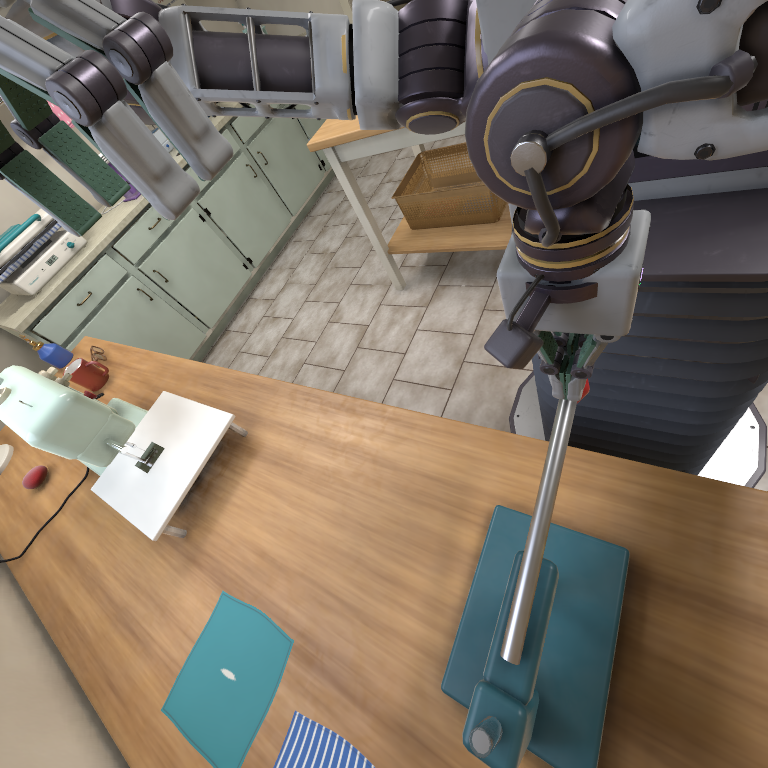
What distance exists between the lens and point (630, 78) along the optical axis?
0.420 ft

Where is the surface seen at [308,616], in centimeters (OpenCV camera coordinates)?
(-11.5, 35.5, 55.6)

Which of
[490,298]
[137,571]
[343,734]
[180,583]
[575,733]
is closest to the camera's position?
[575,733]

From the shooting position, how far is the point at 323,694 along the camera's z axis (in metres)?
0.493

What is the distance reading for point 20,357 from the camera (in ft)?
7.197

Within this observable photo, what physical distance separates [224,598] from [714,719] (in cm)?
65.7

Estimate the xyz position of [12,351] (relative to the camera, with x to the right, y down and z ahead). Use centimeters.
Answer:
(-220.5, -19.3, 216.1)

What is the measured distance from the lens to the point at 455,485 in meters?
0.571

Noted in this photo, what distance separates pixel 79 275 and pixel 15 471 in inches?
46.38

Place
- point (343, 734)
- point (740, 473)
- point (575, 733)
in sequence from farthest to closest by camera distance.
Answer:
point (740, 473) → point (343, 734) → point (575, 733)

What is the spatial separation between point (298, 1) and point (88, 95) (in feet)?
12.493

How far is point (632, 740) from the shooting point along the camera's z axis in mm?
363

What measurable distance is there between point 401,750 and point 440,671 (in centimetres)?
9.2

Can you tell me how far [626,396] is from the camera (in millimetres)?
550

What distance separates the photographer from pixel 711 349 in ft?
1.368

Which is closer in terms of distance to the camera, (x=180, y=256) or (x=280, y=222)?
(x=180, y=256)

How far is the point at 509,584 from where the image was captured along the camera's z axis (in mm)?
348

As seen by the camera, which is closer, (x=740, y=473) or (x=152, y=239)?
(x=740, y=473)

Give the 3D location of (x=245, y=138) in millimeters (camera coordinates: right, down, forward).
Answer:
(-949, -1682, 2494)

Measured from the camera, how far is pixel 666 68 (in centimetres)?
12.1

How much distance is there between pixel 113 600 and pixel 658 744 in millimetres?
893

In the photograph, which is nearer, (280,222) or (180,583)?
(180,583)

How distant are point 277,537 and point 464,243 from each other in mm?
1493
